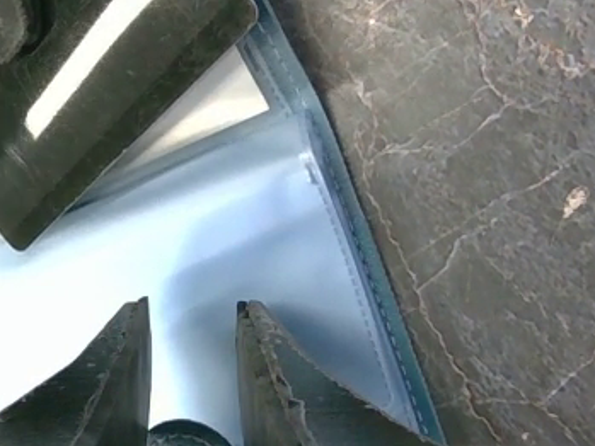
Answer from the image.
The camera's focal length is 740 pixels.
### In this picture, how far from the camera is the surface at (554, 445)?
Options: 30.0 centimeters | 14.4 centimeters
14.4 centimeters

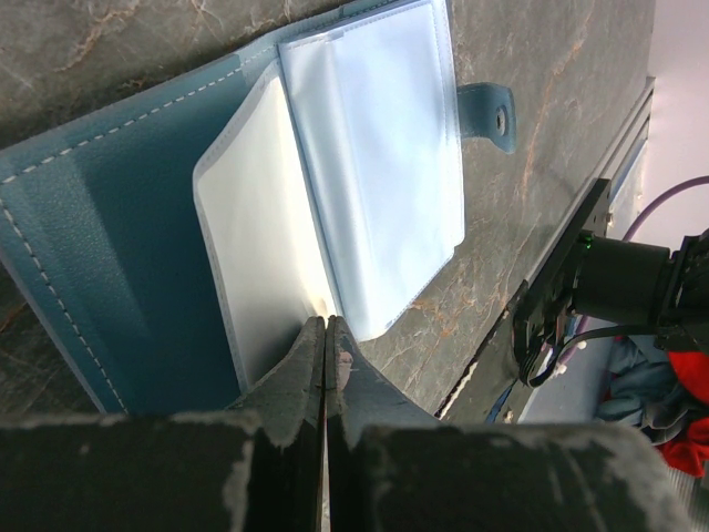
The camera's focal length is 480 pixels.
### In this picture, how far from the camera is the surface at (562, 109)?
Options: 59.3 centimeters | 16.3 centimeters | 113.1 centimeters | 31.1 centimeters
31.1 centimeters

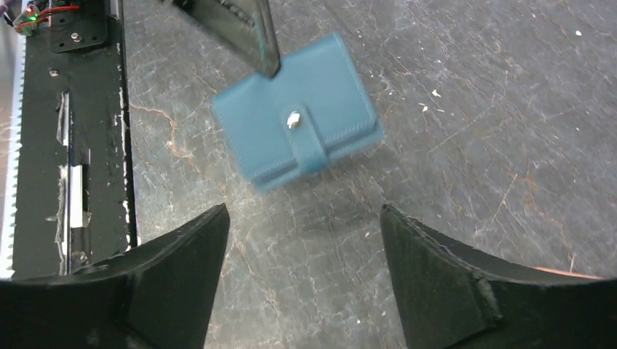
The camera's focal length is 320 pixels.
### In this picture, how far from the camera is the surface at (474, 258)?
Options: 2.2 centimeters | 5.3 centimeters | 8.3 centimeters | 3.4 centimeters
8.3 centimeters

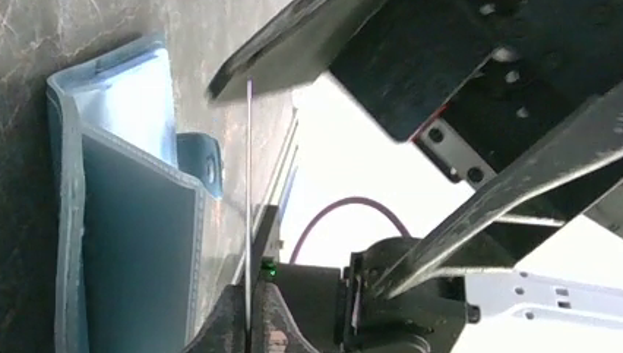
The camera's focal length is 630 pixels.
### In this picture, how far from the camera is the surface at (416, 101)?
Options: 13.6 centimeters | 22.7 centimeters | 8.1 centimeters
22.7 centimeters

